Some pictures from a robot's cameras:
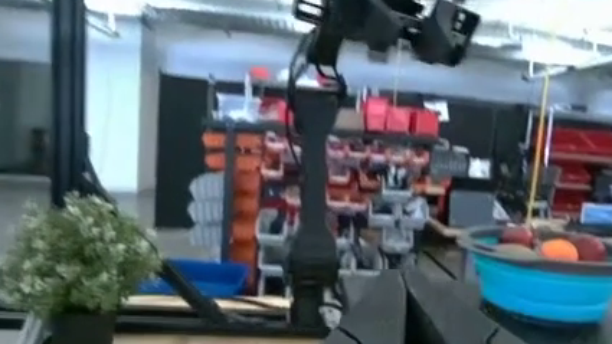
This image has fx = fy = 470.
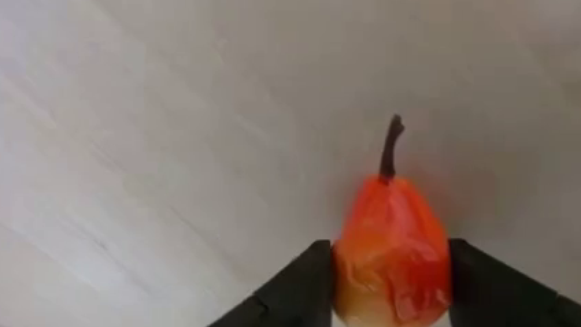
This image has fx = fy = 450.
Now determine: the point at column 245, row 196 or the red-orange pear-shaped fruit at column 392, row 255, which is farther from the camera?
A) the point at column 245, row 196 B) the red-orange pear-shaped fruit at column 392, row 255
A
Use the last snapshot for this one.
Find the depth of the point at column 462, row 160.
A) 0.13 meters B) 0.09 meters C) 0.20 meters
B
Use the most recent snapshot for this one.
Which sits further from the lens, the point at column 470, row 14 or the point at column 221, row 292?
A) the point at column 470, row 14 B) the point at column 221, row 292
B
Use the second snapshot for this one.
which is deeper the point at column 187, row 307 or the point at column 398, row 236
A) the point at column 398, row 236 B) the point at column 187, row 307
B
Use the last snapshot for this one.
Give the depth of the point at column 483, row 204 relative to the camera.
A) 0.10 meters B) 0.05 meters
A
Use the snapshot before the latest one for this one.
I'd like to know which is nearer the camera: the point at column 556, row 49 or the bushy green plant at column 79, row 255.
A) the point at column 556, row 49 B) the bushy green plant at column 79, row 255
B
